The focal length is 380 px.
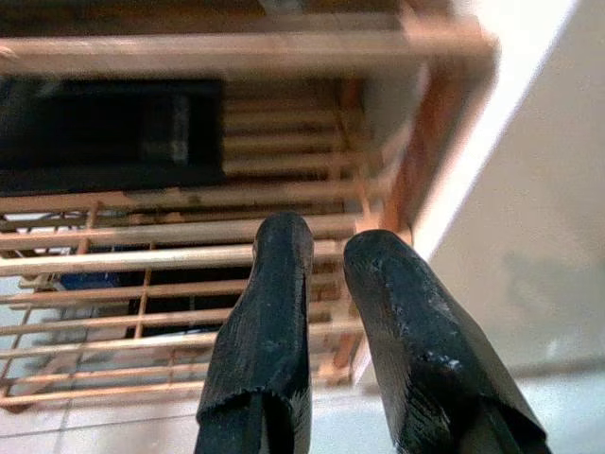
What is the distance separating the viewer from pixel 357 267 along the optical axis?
8.4 cm

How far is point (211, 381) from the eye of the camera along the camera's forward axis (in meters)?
0.06

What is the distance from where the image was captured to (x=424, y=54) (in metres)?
0.23

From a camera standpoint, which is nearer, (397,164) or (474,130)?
(474,130)

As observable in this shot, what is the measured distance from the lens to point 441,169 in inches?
11.97

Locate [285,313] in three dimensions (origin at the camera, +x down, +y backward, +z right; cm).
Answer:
(1.5, -6.4, -0.3)

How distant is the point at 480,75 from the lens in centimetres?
23.7

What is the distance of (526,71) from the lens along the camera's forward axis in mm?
211

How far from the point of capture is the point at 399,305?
67mm

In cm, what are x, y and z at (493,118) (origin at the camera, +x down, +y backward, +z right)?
(-6.5, -23.8, 11.9)

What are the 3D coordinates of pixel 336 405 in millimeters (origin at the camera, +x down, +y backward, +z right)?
(332, -695, 61)

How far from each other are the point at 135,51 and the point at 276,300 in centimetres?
20.3

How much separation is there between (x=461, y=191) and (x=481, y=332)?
246 mm

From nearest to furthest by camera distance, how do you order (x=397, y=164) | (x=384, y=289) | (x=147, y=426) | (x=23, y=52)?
(x=384, y=289), (x=23, y=52), (x=397, y=164), (x=147, y=426)

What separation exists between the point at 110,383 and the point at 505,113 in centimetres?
78.7

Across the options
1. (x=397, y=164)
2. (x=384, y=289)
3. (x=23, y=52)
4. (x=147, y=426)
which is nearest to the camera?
(x=384, y=289)

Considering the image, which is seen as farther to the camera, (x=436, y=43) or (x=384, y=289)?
(x=436, y=43)

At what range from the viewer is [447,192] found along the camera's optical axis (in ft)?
1.00

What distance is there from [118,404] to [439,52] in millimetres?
784

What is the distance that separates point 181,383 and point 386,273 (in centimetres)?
76.5

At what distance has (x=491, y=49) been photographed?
0.740ft
